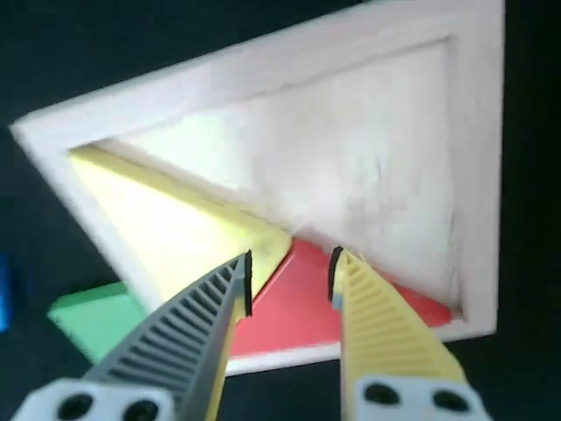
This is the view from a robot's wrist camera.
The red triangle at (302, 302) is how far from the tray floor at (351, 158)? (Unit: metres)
Roughly 0.062 m in a straight line.
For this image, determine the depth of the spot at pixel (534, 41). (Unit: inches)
Maybe 3.8 in.
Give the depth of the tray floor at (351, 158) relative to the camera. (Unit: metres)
The depth is 0.113 m.
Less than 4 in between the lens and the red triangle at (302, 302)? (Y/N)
N
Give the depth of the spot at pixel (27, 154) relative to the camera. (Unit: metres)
That's 0.120 m.
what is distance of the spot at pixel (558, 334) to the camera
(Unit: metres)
It's about 0.161 m away.
